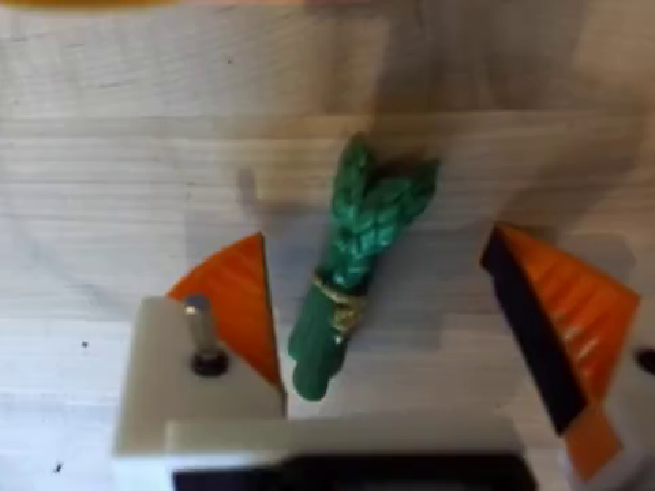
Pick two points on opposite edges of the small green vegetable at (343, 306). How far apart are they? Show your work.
True size: about 9.6 cm
Endpoints: (313, 400), (390, 166)
Apparent size = sqrt((390 - 313)^2 + (400 - 166)^2) = 246 px
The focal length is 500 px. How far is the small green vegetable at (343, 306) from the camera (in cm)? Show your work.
Distance = focal length * true size / apparent size = 500 * 9.6 / 246 = 19.5 cm
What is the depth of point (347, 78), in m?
0.180
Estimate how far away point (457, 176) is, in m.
0.186
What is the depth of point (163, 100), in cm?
19.1
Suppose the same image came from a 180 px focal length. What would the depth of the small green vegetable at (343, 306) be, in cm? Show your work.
Distance = focal length * true size / apparent size = 180 * 9.6 / 246 = 7.0 cm
